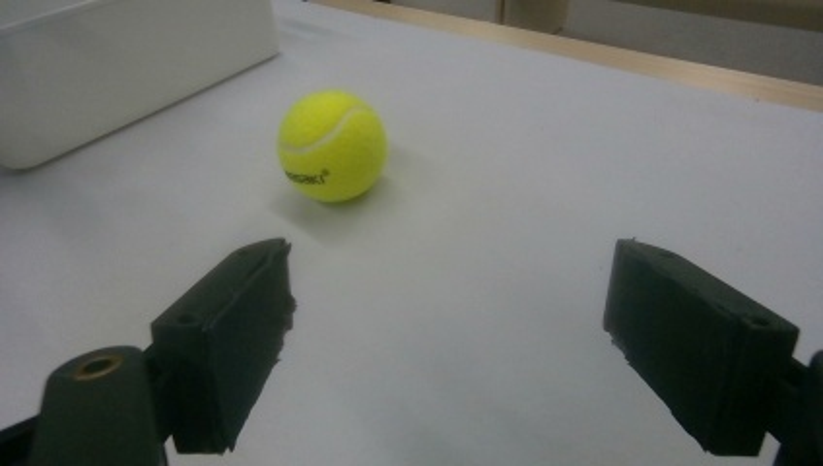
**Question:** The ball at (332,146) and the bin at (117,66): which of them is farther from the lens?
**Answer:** The bin.

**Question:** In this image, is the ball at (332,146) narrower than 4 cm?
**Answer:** No.

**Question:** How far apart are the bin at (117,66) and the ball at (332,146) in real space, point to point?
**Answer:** 9.4 in.

